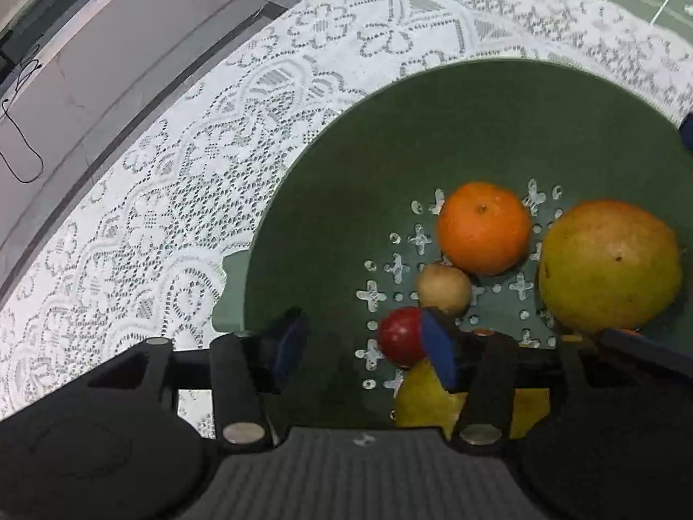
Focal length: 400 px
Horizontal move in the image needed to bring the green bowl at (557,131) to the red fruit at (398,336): left.
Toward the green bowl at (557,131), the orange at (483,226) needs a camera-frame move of 1.6 inches to the right, 1.9 inches up and 0.0 inches forward.
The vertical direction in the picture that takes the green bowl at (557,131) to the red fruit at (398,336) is down.
